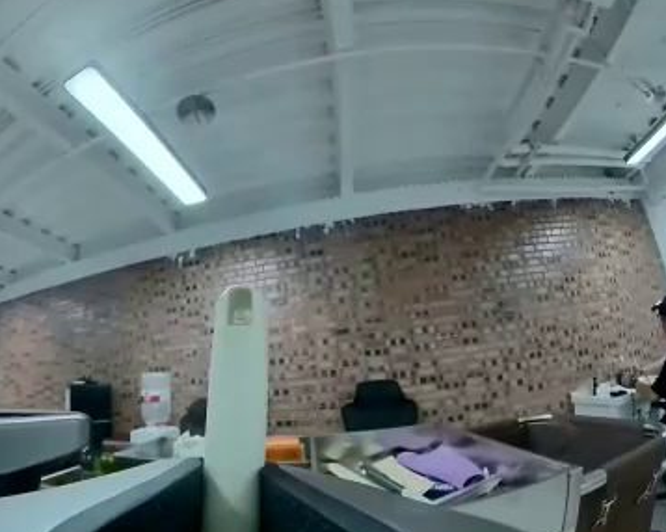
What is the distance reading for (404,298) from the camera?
10.876ft

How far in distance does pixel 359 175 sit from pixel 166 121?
8.066ft

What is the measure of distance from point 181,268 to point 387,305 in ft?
8.90

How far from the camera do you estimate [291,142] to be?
322.3cm

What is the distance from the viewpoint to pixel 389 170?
12.961 ft

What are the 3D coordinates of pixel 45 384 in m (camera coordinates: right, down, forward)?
(-4.599, 1.787, 2.654)

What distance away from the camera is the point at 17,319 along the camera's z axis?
311.9 cm

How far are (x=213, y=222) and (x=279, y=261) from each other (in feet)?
4.20

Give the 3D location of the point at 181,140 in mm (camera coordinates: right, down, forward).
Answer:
(-1514, -1455, 2717)

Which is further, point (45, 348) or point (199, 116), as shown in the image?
point (45, 348)

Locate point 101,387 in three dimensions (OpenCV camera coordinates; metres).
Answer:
(-2.895, 1.505, 2.494)

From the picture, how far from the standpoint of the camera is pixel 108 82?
4.377 ft

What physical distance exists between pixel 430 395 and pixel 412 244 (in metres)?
1.72

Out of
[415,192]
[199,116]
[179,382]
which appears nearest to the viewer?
[199,116]

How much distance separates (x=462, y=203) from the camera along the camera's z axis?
3872mm

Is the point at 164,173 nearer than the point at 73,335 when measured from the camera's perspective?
Yes

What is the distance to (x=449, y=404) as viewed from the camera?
9.370 feet

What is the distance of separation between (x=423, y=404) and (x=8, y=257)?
283.54 inches

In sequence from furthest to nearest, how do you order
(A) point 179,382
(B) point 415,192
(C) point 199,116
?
(B) point 415,192 > (A) point 179,382 > (C) point 199,116

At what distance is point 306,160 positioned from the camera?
3.55 meters

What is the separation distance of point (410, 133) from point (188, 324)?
353.9 centimetres

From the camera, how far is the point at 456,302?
10.884ft

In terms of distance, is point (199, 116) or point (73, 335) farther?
point (73, 335)
